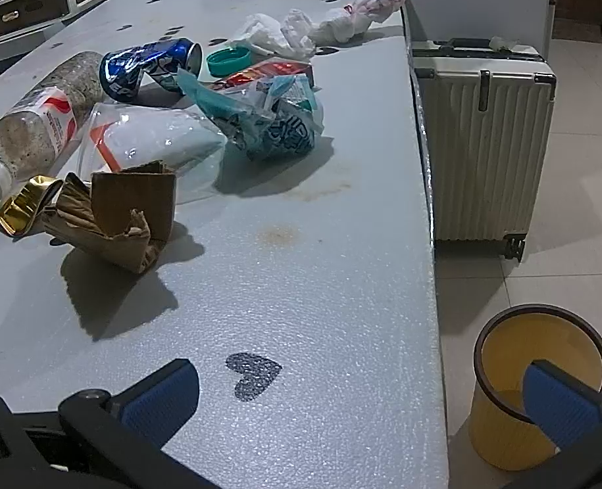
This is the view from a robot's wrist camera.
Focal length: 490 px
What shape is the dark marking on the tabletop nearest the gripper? It is a dark heart shape.
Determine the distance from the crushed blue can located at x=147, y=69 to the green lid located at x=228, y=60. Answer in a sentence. The crushed blue can located at x=147, y=69 and the green lid located at x=228, y=60 sit about 0.119 m from each other.
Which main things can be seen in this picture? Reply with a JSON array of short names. ["table", "plastic bottle", "drink can", "plastic wrappers", "torn cardboard", "crumpled tissue", "suitcase", "bin", "gripper"]
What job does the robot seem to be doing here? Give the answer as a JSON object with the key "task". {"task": "clearing rubbish off the table and into the bin"}
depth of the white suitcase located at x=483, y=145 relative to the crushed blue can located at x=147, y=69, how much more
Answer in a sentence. Relative to the camera, the white suitcase located at x=483, y=145 is deeper than the crushed blue can located at x=147, y=69 by 0.618 m.
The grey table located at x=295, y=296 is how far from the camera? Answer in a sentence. The picture puts the grey table located at x=295, y=296 at a depth of 0.257 m.
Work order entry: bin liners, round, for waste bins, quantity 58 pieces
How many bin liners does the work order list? The work order lists 58 pieces.
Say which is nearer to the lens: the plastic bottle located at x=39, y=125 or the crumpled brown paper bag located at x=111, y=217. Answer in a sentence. Checking the plastic bottle located at x=39, y=125 against the crumpled brown paper bag located at x=111, y=217, the one with less depth is the crumpled brown paper bag.
